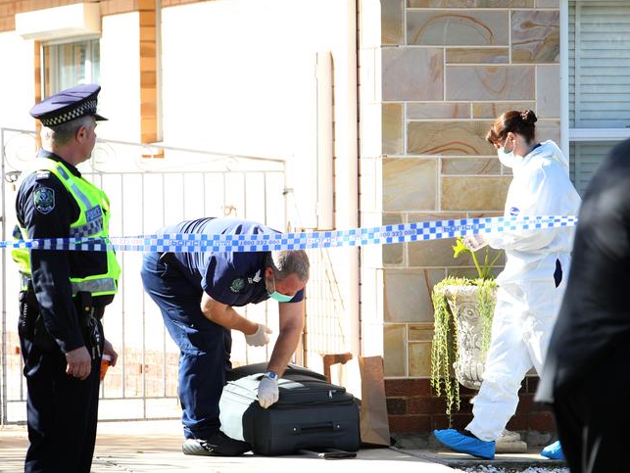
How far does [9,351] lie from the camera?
23547mm

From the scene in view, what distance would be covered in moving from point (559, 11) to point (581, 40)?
1.77 feet

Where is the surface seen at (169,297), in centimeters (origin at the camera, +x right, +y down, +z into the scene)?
(-79, 33, 1351)

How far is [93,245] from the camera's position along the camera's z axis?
9.17 m

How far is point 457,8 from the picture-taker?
1430 centimetres

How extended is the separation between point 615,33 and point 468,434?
3.00m

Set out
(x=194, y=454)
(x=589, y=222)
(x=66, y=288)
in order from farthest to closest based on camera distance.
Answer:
1. (x=194, y=454)
2. (x=66, y=288)
3. (x=589, y=222)

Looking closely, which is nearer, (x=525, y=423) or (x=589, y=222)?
(x=589, y=222)

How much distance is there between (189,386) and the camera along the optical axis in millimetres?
13273

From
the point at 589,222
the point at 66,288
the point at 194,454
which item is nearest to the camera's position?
the point at 589,222

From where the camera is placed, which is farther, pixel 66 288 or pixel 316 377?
pixel 316 377

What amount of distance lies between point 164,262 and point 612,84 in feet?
10.7

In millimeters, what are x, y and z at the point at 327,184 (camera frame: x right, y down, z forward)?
(80, -325, 15555)

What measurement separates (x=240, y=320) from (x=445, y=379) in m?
1.53

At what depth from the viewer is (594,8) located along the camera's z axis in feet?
49.2

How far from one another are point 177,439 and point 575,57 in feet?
10.9

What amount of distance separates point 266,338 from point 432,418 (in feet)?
3.55

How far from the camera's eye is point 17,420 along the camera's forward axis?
17609 millimetres

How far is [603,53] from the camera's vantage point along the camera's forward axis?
593 inches

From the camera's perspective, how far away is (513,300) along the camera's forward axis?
42.6 ft

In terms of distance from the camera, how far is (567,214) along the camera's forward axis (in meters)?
12.9

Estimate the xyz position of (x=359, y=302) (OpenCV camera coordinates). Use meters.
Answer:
(0.26, 0.39, 14.92)

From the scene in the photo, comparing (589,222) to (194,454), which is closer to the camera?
(589,222)
